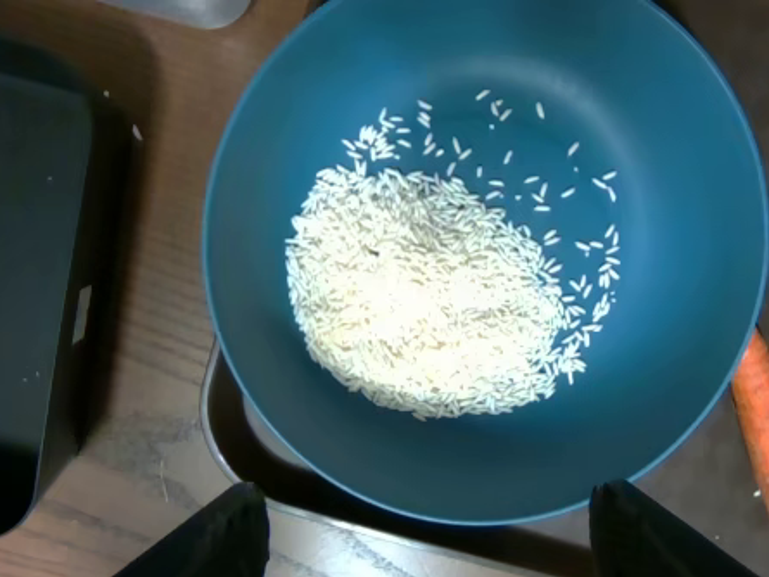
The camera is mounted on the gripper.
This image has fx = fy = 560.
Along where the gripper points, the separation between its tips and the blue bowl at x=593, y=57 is 16.4 cm.
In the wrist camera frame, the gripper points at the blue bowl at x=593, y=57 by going up.
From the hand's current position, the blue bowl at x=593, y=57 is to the right.
